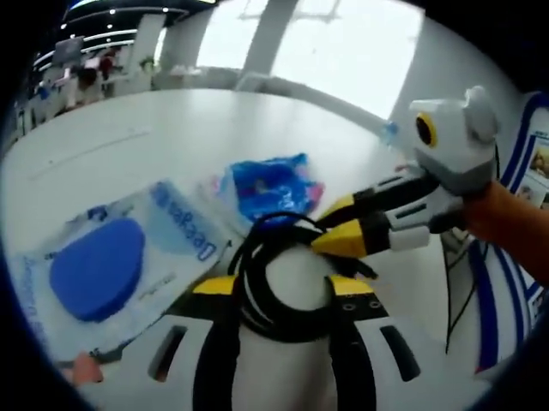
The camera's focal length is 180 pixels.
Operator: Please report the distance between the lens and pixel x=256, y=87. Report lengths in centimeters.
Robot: 119.8 cm
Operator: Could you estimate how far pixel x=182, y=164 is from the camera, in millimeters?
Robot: 217 mm
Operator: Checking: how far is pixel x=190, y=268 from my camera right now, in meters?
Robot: 0.106 m
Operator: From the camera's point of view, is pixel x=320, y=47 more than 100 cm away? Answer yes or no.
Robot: yes
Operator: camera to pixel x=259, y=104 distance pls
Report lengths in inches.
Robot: 29.4 in
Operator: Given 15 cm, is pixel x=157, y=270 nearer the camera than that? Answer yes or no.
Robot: yes
